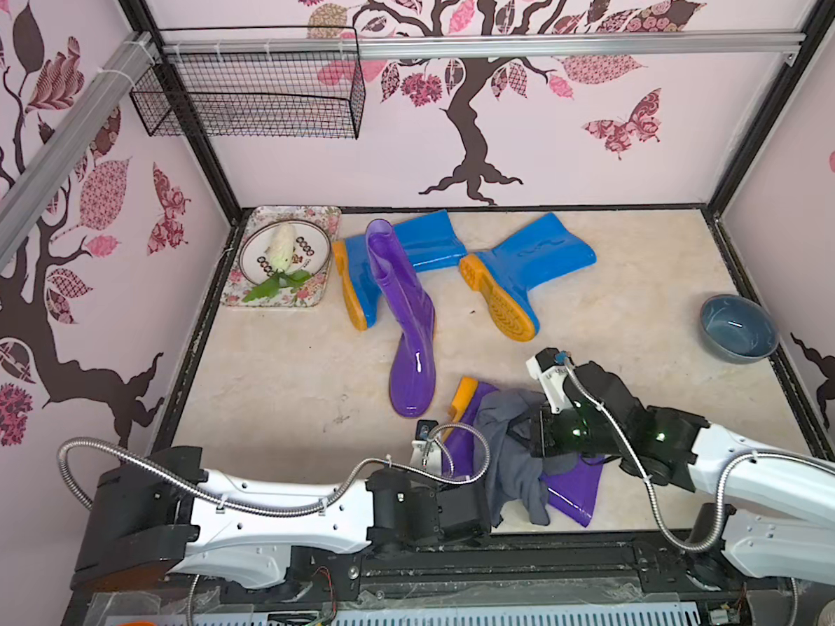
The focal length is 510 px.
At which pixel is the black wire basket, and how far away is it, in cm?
(262, 75), 94.8 cm
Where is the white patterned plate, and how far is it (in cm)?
(312, 249), 113.9 cm
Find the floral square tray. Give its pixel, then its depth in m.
(281, 257), 1.083 m
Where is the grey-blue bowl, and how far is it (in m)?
(734, 329), 1.005 m
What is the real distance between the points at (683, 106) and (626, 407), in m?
0.761
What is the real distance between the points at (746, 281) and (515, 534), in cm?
77.5
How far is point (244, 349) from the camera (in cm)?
99.8
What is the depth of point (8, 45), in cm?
64.4
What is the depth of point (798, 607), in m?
0.718
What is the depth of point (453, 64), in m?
1.002
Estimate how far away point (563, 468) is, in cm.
78.4
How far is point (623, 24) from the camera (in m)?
0.944
